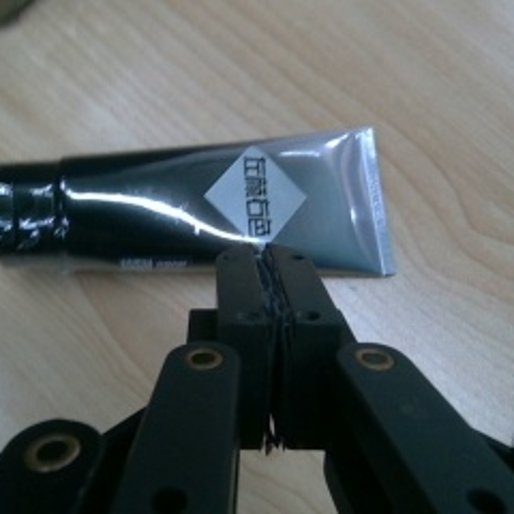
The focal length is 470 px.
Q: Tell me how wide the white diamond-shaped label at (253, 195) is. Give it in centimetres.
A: 2.8 centimetres
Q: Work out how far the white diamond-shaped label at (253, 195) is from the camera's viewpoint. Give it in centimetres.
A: 16.7 centimetres
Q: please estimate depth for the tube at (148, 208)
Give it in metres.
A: 0.159 metres
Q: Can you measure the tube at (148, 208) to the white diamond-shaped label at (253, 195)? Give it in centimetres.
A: 3.8 centimetres
